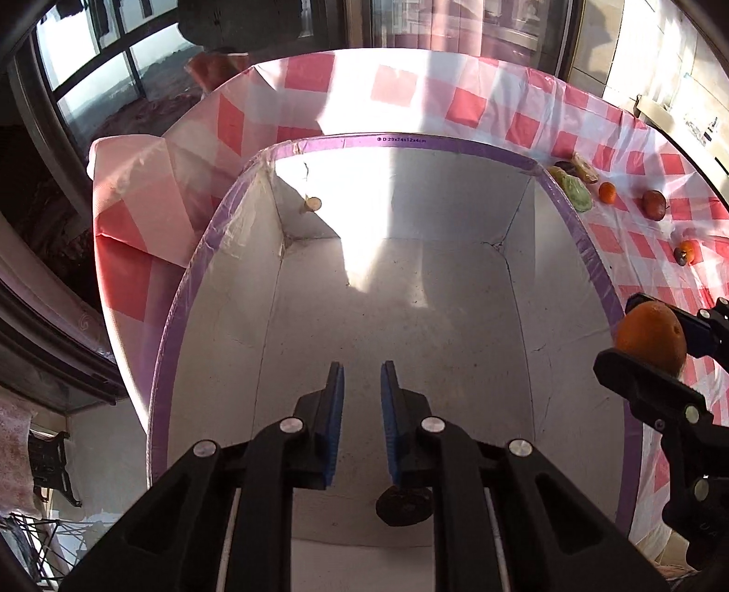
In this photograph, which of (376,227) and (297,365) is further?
(376,227)

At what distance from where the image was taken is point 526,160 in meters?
0.20

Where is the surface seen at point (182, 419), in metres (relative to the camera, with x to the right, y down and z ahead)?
(-0.102, 0.068, 0.125)

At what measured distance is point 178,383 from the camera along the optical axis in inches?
5.06

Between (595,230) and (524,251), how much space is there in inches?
8.51

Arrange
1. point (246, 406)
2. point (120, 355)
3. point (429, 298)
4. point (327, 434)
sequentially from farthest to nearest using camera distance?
point (429, 298)
point (246, 406)
point (120, 355)
point (327, 434)

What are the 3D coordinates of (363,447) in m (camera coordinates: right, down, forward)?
(-0.001, 0.118, 0.200)

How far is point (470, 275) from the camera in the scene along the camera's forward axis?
27.6cm

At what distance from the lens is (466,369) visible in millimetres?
229

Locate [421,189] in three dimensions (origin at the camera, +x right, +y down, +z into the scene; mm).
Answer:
(53, -99, 251)

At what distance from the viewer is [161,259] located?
138mm

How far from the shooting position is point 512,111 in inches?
13.09

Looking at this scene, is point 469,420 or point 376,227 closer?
point 469,420

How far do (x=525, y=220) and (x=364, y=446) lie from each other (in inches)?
9.62

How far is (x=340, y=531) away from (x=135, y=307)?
0.21 metres

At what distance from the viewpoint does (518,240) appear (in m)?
0.25

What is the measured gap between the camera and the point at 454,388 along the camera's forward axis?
22.1cm

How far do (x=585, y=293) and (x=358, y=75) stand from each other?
35.0 centimetres

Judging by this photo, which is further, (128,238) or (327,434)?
(128,238)

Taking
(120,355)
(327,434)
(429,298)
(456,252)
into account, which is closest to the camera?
(327,434)

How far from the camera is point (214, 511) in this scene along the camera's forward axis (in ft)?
0.15

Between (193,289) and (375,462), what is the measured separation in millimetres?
178

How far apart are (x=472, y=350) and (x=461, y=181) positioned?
153 mm
